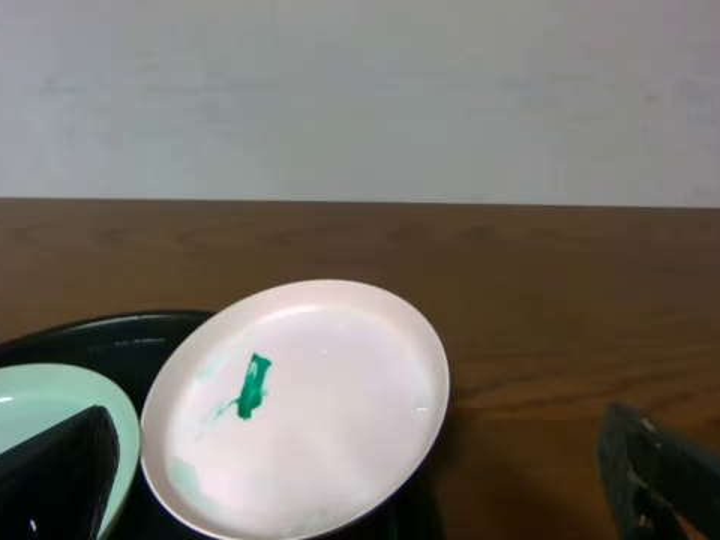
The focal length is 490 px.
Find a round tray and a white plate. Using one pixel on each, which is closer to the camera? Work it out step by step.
Round tray: pixel (122, 345), depth ~ 36.4 cm
White plate: pixel (279, 474), depth ~ 25.9 cm
Compare the depths: 25.9 < 36.4
Closer: white plate
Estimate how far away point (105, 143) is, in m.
0.59
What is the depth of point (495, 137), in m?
0.54
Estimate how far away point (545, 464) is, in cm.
27.5
